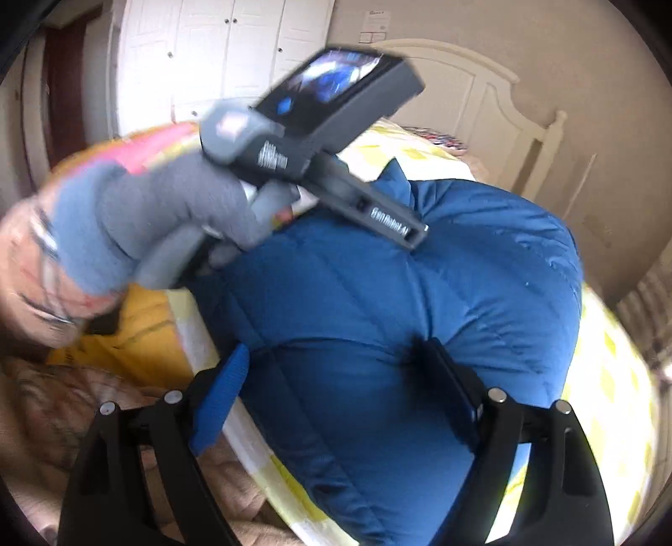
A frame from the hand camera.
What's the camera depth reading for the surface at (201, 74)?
approximately 127.5 cm
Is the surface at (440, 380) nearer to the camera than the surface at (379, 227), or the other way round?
the surface at (440, 380)
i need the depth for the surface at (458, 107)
approximately 100.2 cm
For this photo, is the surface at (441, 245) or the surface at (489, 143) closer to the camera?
the surface at (441, 245)
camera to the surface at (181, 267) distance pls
approximately 13.4 cm
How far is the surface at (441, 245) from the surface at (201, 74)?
approximately 212.5 cm
